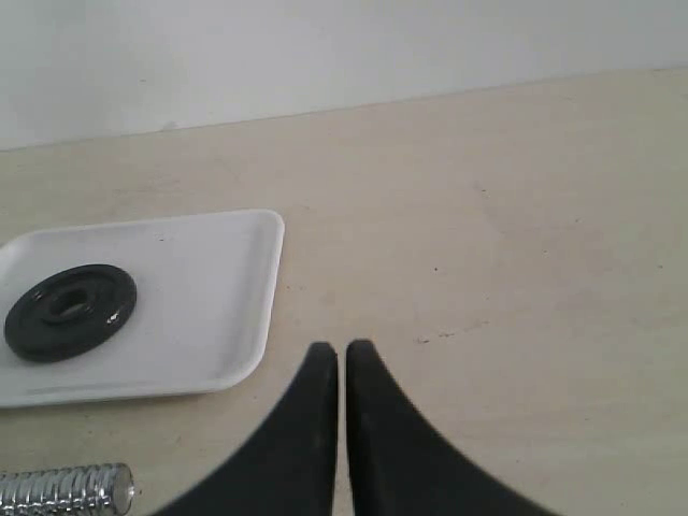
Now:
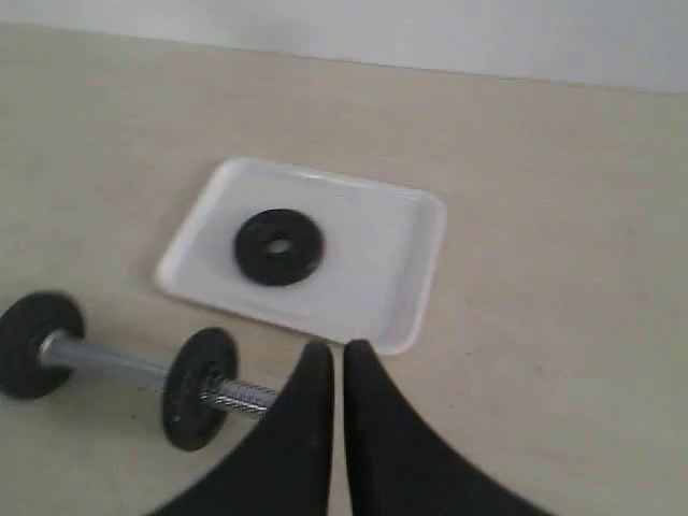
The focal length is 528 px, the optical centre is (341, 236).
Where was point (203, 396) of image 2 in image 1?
out of view
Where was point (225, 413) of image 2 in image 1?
out of view
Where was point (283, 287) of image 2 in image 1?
[83, 355]
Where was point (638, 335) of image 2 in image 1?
[530, 276]
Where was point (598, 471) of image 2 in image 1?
[542, 440]
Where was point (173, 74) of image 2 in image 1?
out of view
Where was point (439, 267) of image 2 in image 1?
[288, 275]
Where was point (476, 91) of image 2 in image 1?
[299, 119]
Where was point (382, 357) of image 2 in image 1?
[229, 395]
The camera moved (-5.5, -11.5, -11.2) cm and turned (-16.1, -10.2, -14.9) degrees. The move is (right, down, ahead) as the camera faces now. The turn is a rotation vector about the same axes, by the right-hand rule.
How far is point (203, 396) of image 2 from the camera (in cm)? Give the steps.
Match in image 1: out of view, so can't triangulate
Depth by eye ≈ 38.7 cm
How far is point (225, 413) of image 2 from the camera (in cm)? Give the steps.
Match in image 1: out of view, so can't triangulate
Depth by eye ≈ 41.6 cm
